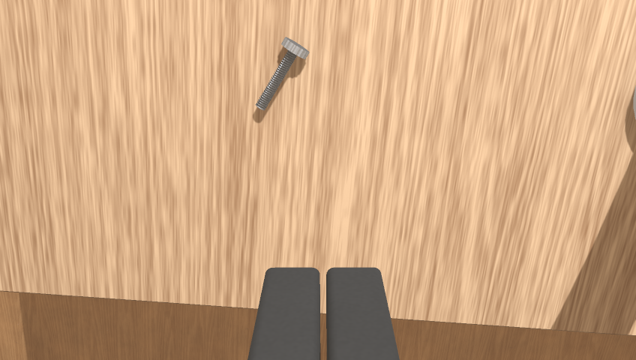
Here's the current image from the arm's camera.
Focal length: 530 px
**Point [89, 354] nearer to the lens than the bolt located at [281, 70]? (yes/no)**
No.

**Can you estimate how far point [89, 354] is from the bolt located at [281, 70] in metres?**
1.074

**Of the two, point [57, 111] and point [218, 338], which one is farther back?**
point [218, 338]

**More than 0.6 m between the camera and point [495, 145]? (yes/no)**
No.

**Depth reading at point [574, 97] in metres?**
0.378

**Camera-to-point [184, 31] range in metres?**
0.365

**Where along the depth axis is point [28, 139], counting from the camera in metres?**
0.391

